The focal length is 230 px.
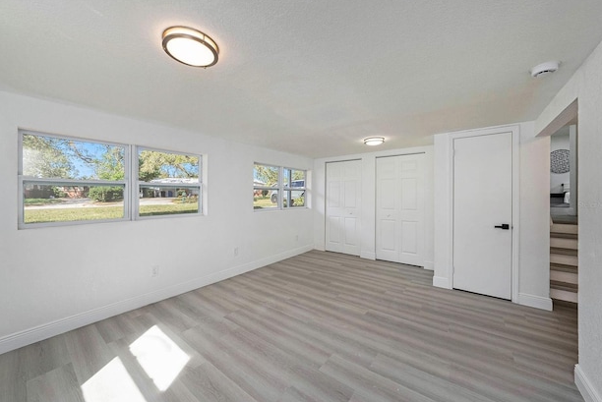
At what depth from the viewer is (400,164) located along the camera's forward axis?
15.2 ft

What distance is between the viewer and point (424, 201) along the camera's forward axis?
14.3ft

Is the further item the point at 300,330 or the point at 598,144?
the point at 300,330

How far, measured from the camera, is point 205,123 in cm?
295

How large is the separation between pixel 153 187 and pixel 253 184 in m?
1.66

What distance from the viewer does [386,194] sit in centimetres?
481

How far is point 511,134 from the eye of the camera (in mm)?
3003

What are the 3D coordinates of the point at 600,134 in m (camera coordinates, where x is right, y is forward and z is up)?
(1.83, 1.43, 0.41)

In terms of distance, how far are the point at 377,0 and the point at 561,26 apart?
42.6 inches

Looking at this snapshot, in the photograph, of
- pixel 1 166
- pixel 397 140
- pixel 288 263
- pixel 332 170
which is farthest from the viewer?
pixel 332 170

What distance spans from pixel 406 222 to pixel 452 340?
2.68 meters

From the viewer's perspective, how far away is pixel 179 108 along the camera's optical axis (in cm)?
245

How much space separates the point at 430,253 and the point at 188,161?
448cm

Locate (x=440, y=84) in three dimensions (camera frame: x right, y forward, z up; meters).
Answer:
(1.15, 1.92, 0.97)

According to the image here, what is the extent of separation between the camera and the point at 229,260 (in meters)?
3.84

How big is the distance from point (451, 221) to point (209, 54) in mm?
3601

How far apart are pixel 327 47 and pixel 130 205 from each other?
9.34 feet

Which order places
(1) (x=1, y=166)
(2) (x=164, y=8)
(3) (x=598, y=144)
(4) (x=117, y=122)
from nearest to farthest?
(2) (x=164, y=8)
(3) (x=598, y=144)
(1) (x=1, y=166)
(4) (x=117, y=122)

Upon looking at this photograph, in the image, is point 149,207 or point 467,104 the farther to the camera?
point 149,207

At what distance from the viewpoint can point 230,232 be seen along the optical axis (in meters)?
3.87

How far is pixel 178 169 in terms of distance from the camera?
3.29 m

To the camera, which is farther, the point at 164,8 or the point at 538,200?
the point at 538,200

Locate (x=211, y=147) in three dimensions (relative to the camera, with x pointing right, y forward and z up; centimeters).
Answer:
(-141, 357, 83)
